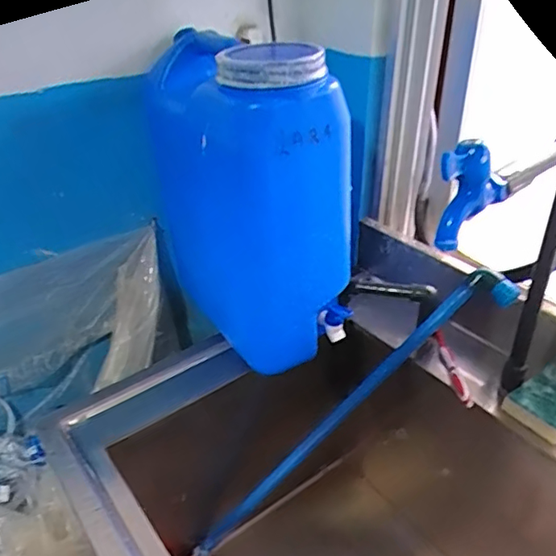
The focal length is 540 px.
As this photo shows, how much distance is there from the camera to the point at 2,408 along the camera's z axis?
91.2 centimetres

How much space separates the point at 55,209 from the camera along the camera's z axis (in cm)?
93.9

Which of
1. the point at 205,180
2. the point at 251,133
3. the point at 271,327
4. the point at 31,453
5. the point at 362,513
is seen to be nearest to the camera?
the point at 251,133

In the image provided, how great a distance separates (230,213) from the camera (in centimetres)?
68.5

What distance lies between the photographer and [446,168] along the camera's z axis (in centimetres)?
38.5

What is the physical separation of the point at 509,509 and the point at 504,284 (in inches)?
17.05

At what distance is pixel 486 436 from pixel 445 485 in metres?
0.117

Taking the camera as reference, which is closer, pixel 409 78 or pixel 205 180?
pixel 205 180

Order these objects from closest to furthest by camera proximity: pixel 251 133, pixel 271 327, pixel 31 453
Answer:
pixel 251 133 → pixel 271 327 → pixel 31 453

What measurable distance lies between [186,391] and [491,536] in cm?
58.7

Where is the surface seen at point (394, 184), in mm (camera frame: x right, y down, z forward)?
(213, -172, 989)

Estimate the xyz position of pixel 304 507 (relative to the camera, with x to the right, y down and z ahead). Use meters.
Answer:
(0.048, 0.421, 0.993)

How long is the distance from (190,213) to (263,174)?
172mm

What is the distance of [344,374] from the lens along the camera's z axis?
2.761 feet

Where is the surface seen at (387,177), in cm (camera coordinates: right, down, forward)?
(19.8, -18.0, 97.1)

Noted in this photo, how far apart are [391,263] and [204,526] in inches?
20.23

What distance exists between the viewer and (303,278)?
2.297 feet

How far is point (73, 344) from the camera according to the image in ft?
2.982

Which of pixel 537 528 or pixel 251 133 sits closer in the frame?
pixel 251 133

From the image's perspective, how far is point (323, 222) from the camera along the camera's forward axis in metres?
0.666

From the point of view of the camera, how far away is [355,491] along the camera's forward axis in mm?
1002

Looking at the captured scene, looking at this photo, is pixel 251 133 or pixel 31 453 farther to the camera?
pixel 31 453

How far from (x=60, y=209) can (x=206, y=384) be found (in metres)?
0.409
